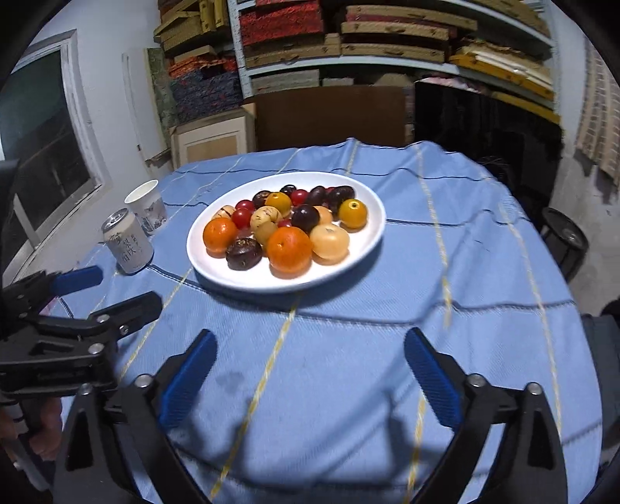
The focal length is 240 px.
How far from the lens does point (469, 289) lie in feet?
0.709

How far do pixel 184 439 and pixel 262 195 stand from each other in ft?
1.079

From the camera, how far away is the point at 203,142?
48.70 inches

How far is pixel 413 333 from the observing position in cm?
10.3

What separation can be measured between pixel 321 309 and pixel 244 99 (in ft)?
4.619

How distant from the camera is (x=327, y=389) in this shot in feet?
0.565

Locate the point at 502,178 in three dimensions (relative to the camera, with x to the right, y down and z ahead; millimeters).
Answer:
(1040, -471, 930)

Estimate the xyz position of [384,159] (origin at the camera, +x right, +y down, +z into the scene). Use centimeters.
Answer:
(16.4, -23.4, 48.1)

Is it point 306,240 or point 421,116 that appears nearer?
point 306,240

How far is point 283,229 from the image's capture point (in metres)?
0.241

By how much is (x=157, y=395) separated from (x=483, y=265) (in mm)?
310

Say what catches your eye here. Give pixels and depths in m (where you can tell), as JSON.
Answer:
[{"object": "black stool", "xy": [564, 240]}, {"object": "paper cup", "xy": [146, 207], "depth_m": 0.332}, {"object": "drink can", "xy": [128, 242], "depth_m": 0.270}, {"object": "white plate", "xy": [360, 252]}]

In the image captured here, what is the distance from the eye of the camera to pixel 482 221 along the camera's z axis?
264mm

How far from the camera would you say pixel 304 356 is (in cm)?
19.6

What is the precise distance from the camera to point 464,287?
0.206 meters

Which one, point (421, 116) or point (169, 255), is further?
point (421, 116)

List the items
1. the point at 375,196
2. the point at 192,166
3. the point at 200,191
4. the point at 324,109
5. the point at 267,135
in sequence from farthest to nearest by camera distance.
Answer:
the point at 267,135 → the point at 324,109 → the point at 192,166 → the point at 200,191 → the point at 375,196

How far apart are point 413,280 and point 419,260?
0.034 m
